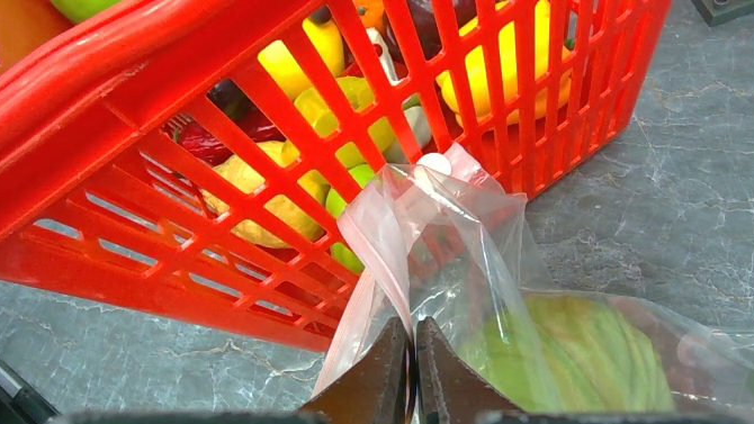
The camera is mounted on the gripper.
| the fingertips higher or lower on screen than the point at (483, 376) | higher |
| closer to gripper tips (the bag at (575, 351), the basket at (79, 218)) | the basket |
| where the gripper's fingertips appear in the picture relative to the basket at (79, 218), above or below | below |
